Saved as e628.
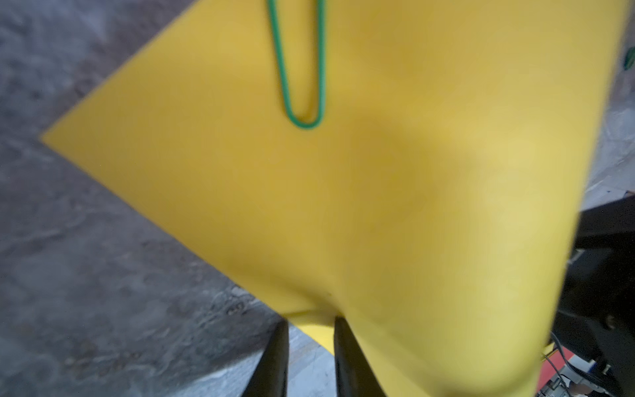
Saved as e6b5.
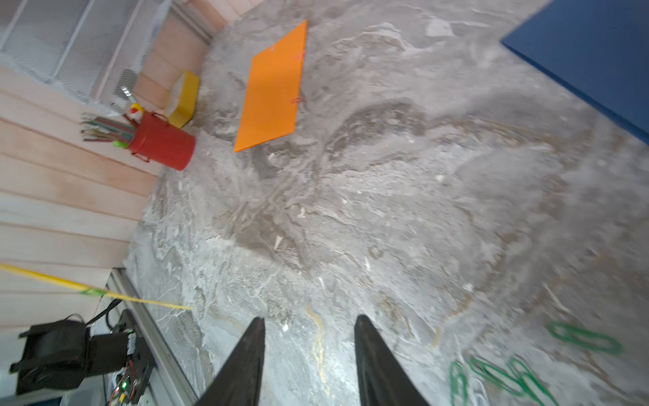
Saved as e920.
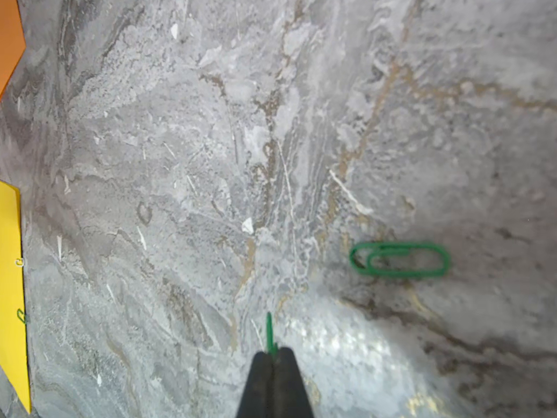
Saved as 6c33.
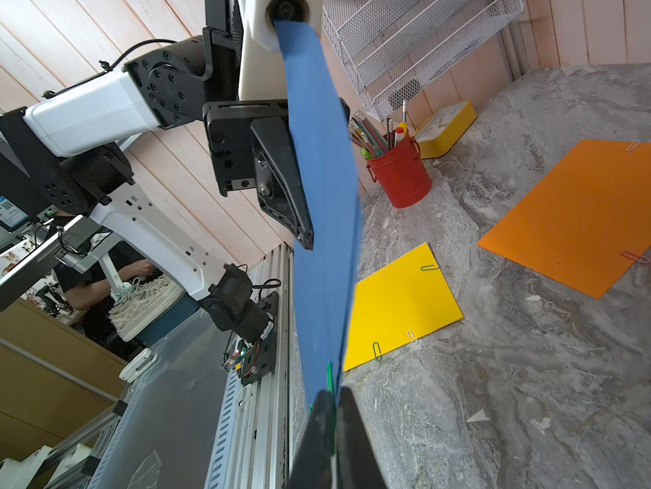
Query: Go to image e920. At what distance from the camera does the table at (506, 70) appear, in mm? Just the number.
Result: 77
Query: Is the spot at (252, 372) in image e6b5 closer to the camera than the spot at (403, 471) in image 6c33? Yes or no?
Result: Yes
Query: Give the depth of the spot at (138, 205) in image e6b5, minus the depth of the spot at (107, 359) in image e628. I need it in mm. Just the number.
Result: 611
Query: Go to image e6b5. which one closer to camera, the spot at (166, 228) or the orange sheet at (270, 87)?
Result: orange sheet at (270, 87)
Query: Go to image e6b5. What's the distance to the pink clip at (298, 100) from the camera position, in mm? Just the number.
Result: 361
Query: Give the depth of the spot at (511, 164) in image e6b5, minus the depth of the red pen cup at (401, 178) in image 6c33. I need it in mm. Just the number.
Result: -369
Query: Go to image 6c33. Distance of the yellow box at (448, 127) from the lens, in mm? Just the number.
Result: 609
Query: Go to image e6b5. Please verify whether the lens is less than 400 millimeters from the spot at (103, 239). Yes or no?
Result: No
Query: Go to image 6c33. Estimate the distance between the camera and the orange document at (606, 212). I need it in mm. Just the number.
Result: 309
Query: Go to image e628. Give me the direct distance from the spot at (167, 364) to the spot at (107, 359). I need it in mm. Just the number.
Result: 17
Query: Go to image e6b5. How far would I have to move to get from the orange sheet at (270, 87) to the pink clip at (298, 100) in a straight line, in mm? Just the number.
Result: 95
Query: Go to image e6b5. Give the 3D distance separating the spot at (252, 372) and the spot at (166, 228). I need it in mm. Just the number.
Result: 554
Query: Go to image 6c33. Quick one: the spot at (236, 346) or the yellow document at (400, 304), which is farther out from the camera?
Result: spot at (236, 346)
